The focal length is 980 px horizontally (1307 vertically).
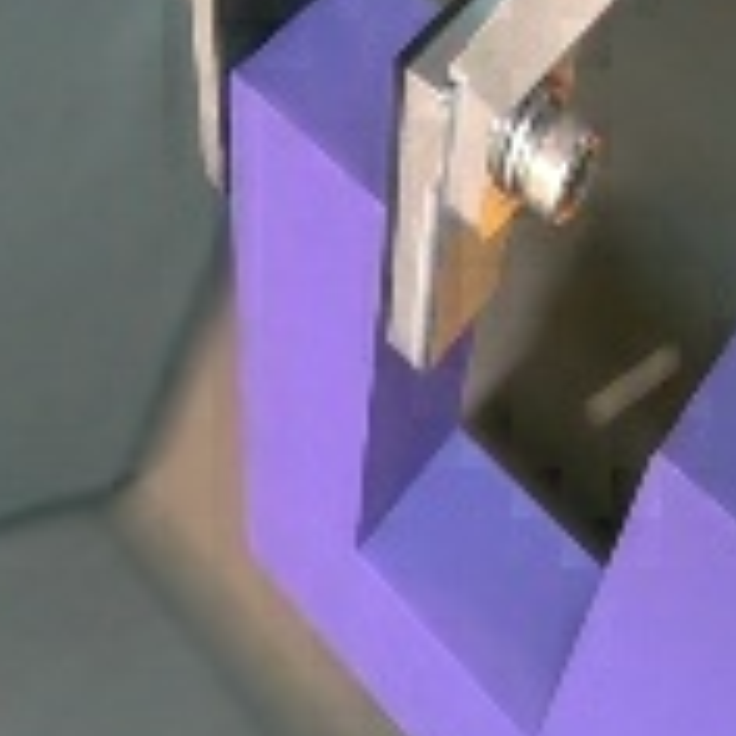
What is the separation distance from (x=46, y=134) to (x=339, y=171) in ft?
1.108

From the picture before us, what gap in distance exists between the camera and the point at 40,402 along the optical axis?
1.639 ft

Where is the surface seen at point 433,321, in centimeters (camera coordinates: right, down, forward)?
(0.9, -0.5, 13.7)

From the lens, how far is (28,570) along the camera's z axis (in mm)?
513

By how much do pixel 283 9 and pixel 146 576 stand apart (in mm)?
409

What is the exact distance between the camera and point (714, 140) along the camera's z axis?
393 millimetres

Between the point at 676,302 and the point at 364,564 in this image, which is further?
the point at 676,302

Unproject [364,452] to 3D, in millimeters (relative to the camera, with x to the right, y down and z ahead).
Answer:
(-1, 11, 169)

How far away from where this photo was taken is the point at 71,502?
533mm

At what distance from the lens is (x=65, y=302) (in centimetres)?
48.2

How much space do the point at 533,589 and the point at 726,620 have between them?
6.1 centimetres

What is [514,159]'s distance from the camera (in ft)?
0.367

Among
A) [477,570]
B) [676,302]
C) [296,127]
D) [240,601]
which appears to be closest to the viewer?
[296,127]

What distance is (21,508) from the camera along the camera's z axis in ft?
1.718

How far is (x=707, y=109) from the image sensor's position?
39.4cm

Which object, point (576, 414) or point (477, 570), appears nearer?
point (477, 570)

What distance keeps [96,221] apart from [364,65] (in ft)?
1.163

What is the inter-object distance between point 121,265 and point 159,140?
0.052m

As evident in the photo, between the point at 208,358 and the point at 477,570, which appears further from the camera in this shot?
the point at 208,358

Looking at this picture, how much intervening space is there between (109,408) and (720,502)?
432 mm

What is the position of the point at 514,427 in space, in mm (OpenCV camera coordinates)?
(62, 19, 421)

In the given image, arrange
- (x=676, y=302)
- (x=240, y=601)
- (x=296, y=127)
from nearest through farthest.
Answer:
1. (x=296, y=127)
2. (x=676, y=302)
3. (x=240, y=601)

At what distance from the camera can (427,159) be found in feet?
0.392
